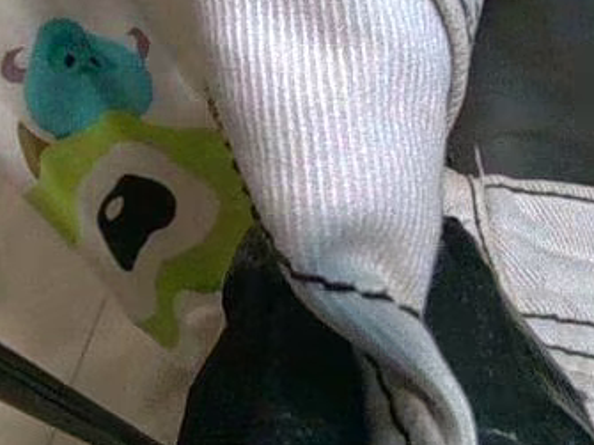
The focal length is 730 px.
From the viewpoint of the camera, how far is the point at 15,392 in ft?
1.275

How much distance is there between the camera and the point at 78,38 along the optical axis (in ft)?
1.411

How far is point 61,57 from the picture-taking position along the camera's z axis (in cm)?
43.7

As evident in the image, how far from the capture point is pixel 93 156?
512mm

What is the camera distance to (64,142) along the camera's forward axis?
490mm

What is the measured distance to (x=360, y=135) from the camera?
0.059m

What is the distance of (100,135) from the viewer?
0.501 metres

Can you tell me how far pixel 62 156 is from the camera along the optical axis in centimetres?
49.7

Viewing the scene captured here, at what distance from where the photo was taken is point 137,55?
45.5cm
